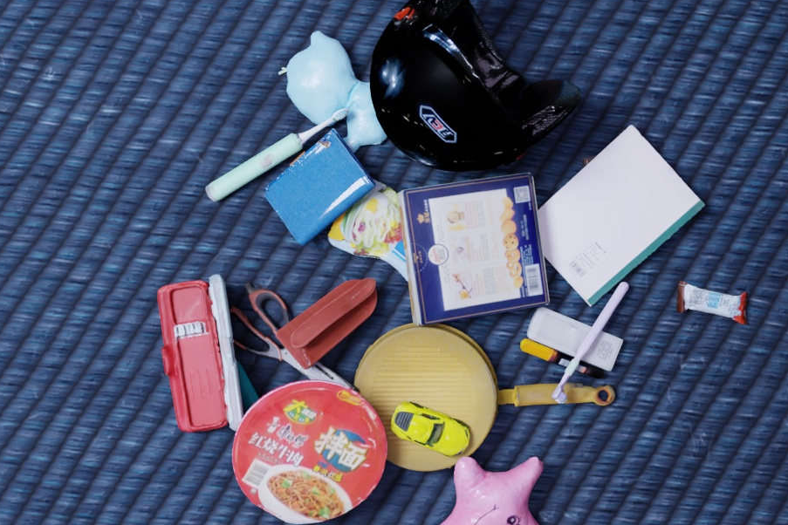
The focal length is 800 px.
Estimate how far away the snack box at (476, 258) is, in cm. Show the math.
Opposite edges: (406, 258), (540, 240)
Physical size across the line of sight ≈ 18.0 cm
Apparent size = sqrt((540 - 406)^2 + (258 - 240)^2) = 135 px
Depth = focal length * physical size / apparent size = 800 * 18.0 / 135 = 106.7 cm
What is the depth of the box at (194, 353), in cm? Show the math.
Opposite edges: (187, 281), (209, 430)
Physical size across the line of sight ≈ 19.8 cm
Apparent size = sqrt((209 - 187)^2 + (430 - 281)^2) = 151 px
Depth = focal length * physical size / apparent size = 800 * 19.8 / 151 = 104.9 cm
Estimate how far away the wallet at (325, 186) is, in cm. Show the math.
Opposite edges: (280, 218), (356, 157)
Physical size across the line of sight ≈ 13.1 cm
Apparent size = sqrt((356 - 280)^2 + (218 - 157)^2) = 97 px
Depth = focal length * physical size / apparent size = 800 * 13.1 / 97 = 108.0 cm
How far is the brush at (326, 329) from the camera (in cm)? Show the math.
Opposite edges: (286, 349), (376, 283)
Physical size across the line of sight ≈ 14.6 cm
Apparent size = sqrt((376 - 286)^2 + (349 - 283)^2) = 112 px
Depth = focal length * physical size / apparent size = 800 * 14.6 / 112 = 104.3 cm
